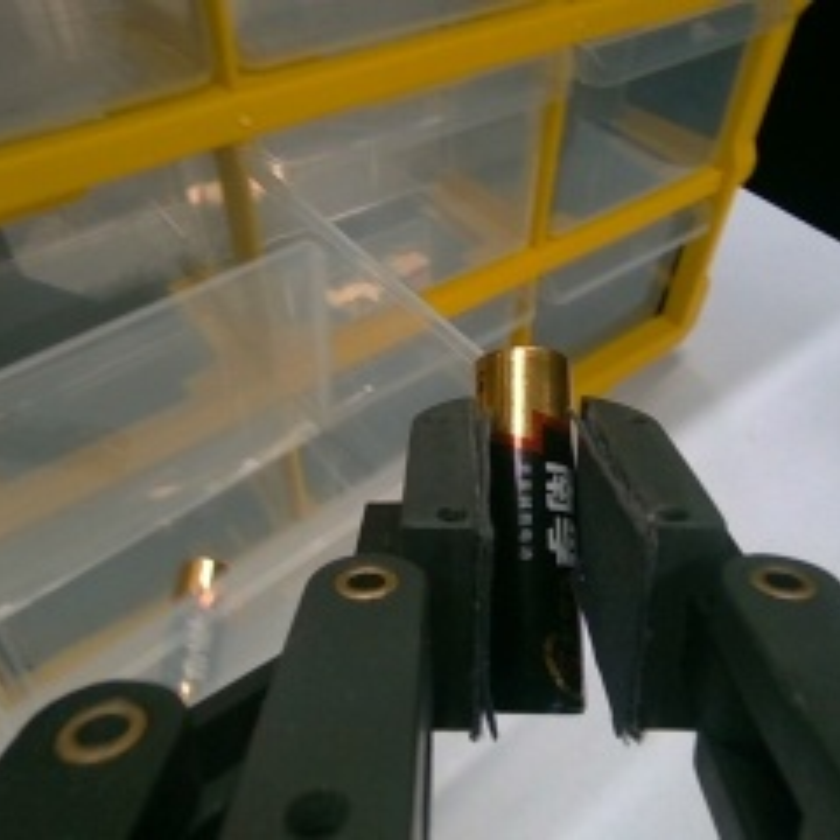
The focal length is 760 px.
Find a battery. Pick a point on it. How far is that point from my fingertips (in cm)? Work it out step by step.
Where the fingertips would meet: at (517, 463), depth ≈ 11.2 cm
Battery: at (523, 376), depth ≈ 9.6 cm
Forward = object depth - fingertip depth = 9.6 - 11.2 = -1.6 cm
Right of the fingertips ≈ -0.1 cm
Down from the fingertips ≈ -1.2 cm
Straight-line distance = √(forward² + right² + down²) = √((-1.6)² + (-0.1)² + (-1.2)²) = 2.0 cm
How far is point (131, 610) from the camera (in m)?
0.291
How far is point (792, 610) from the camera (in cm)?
6.6
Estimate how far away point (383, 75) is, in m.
0.208
